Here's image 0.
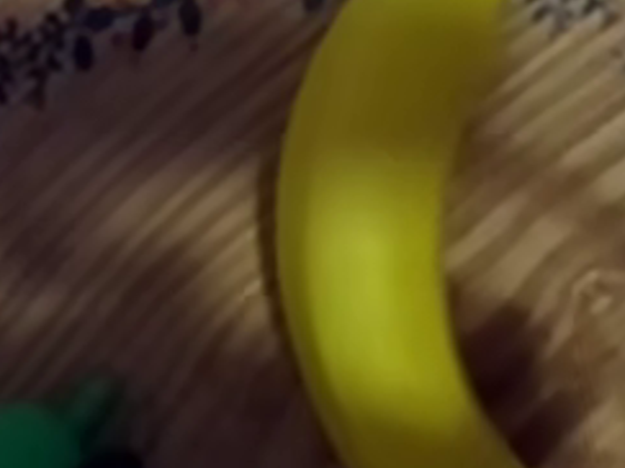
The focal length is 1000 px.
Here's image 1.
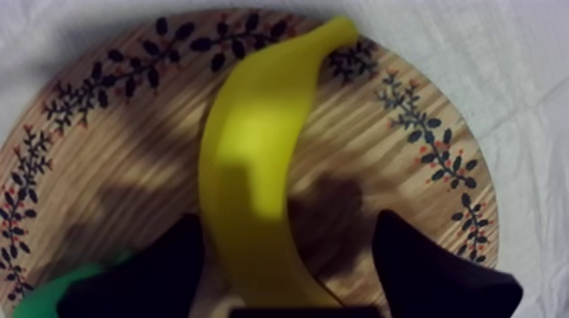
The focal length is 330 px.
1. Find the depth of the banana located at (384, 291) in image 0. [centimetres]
19.7 centimeters.
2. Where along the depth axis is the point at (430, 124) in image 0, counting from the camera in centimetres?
20.0 centimeters.
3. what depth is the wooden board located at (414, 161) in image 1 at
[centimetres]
16.0 centimeters.
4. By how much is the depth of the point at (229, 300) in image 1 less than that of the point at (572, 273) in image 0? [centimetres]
6.7 centimeters.
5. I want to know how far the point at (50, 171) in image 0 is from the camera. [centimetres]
22.4 centimeters.
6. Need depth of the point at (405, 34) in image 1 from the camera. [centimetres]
15.4 centimeters.
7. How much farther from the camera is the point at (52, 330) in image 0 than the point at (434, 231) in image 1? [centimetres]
5.7 centimeters.
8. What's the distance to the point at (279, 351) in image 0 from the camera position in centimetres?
23.4 centimeters.
